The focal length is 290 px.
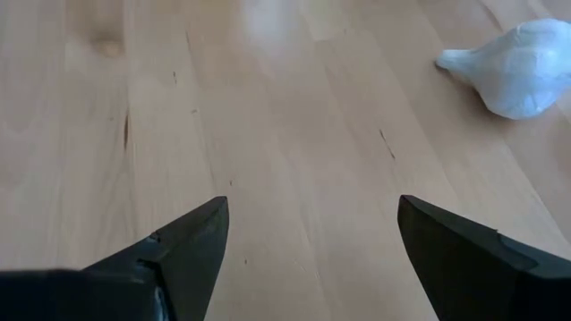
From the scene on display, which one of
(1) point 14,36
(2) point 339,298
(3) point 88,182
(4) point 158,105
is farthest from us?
(1) point 14,36

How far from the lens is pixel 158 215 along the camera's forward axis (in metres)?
0.17

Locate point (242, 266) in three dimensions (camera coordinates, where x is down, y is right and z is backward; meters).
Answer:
(0.058, -0.024, -0.161)

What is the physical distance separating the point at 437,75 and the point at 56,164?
26.5 centimetres

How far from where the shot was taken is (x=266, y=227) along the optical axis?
16.8 centimetres

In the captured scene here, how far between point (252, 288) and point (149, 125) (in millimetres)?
125

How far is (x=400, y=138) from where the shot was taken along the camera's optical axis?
188mm

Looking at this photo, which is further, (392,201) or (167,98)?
(167,98)

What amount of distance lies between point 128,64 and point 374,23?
0.627 ft

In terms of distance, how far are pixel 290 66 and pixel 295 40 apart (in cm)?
2.5

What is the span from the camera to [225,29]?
227mm

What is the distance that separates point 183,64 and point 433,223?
0.651ft

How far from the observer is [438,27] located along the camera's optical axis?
22.3 cm

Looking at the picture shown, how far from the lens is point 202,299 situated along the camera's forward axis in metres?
0.08

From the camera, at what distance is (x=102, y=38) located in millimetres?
226

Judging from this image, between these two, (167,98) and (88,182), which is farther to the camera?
(167,98)

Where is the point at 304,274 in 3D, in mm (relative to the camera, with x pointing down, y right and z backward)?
(62, 10, -158)

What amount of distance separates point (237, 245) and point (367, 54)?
0.534ft

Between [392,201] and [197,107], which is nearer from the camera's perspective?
[392,201]

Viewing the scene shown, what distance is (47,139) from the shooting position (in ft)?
0.63

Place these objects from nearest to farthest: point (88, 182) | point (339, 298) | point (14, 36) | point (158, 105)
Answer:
point (339, 298) → point (88, 182) → point (158, 105) → point (14, 36)

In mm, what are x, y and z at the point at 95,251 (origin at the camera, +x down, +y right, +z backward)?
(52, -109, -165)

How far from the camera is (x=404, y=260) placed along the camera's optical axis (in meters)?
0.16
